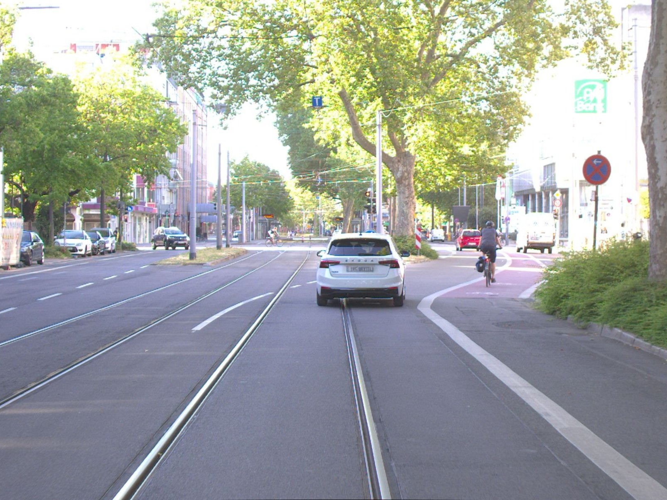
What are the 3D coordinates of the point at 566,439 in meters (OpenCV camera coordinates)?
(1.68, 1.36, 10.31)

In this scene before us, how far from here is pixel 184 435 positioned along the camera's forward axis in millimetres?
10459

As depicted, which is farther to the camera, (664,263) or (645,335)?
(664,263)

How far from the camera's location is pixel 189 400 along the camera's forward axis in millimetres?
12307

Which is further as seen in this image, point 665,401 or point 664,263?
point 664,263

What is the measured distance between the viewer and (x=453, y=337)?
779 inches

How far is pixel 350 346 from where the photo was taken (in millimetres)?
18154

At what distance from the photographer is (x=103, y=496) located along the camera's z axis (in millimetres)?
8103

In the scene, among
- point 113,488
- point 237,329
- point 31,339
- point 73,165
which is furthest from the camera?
point 73,165

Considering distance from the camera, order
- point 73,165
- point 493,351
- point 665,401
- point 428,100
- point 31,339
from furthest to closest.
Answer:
point 73,165
point 428,100
point 31,339
point 493,351
point 665,401

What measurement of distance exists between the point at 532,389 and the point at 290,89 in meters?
55.8

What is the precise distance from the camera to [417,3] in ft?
222

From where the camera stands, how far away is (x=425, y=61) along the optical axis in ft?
218

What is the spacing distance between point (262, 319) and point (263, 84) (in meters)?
47.5

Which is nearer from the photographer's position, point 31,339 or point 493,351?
point 493,351

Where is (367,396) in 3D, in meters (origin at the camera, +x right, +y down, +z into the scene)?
(0.31, 1.32, 12.95)

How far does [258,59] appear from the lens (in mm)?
67411

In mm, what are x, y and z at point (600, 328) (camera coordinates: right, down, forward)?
(4144, 1213, 22145)

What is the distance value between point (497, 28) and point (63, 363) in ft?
165

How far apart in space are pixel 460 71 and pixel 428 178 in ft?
20.1

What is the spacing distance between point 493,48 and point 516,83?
1400 centimetres

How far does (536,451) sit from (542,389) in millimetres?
3811

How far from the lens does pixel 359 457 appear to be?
31.1 feet
